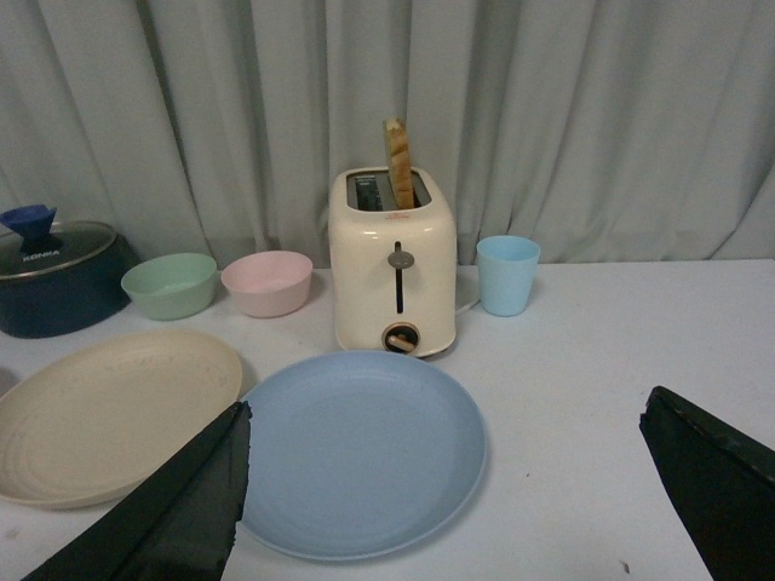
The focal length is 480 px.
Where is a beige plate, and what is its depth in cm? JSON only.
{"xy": [90, 426], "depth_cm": 45.1}
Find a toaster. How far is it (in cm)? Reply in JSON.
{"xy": [394, 257], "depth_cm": 44.5}
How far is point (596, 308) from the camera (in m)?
0.620
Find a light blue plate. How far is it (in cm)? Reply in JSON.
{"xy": [369, 438], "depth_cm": 42.8}
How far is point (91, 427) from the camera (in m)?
0.449
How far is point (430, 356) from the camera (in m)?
0.541
